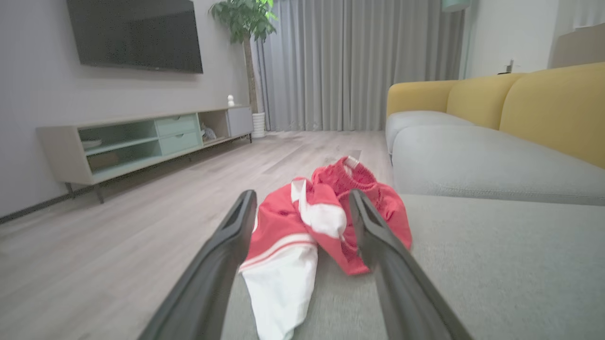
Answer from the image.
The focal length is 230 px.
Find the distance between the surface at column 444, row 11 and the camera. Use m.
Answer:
About 2.67 m.
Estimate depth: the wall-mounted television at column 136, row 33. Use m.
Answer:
About 1.79 m.
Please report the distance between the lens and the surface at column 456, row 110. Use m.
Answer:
About 2.17 m.
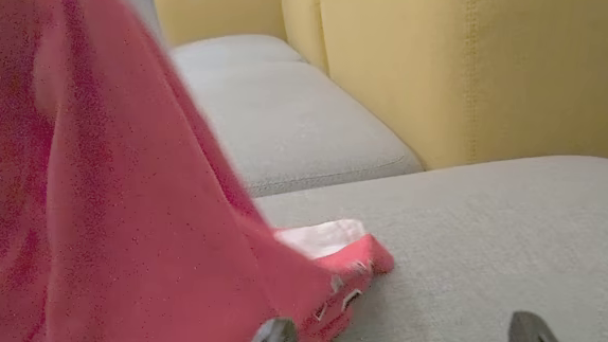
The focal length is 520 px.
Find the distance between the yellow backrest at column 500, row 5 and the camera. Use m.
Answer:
About 0.62 m.
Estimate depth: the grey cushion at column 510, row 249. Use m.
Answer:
About 0.34 m.
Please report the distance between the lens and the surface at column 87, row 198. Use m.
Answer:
About 0.22 m.
